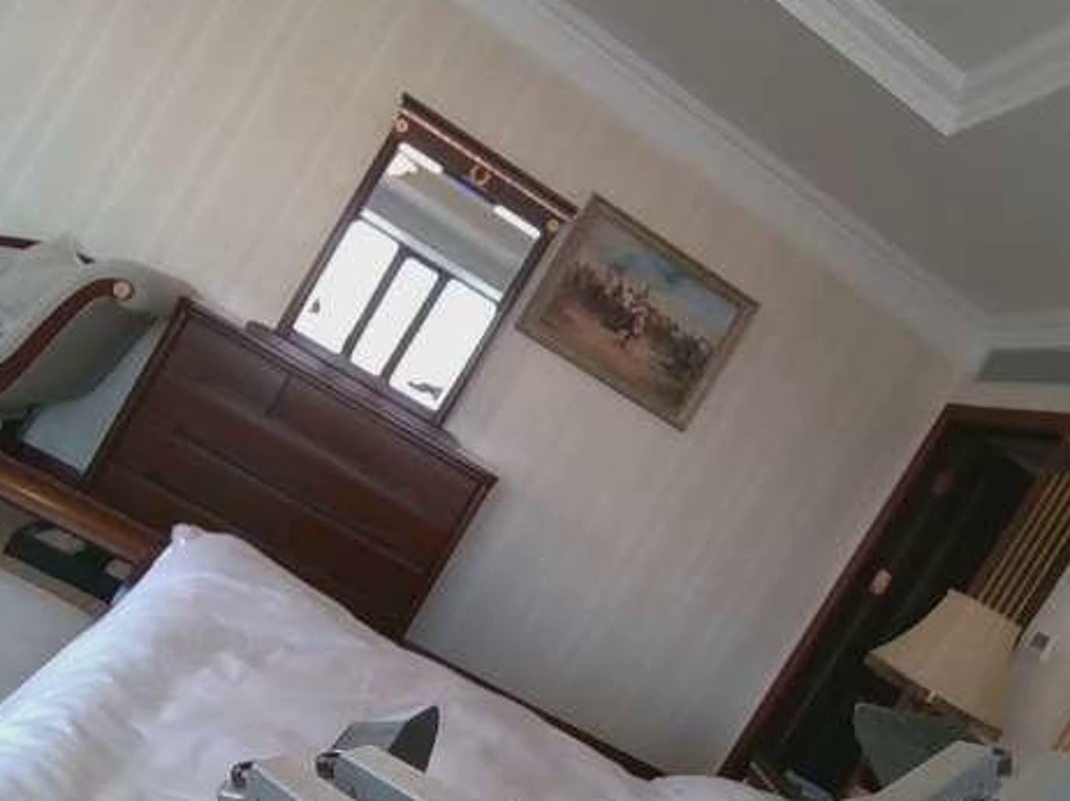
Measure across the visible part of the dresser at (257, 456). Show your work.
True size ≈ 110.7 cm
Opposite edges: (132, 394), (449, 552)
Apparent size = sqrt((449 - 132)^2 + (552 - 394)^2) = 354 px
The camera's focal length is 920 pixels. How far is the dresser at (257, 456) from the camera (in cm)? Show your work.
Depth = focal length * true size / apparent size = 920 * 110.7 / 354 = 287.7 cm
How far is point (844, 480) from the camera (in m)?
3.862
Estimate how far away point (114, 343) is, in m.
2.912
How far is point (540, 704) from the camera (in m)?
3.753
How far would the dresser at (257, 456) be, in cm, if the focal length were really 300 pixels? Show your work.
Depth = focal length * true size / apparent size = 300 * 110.7 / 354 = 93.8 cm
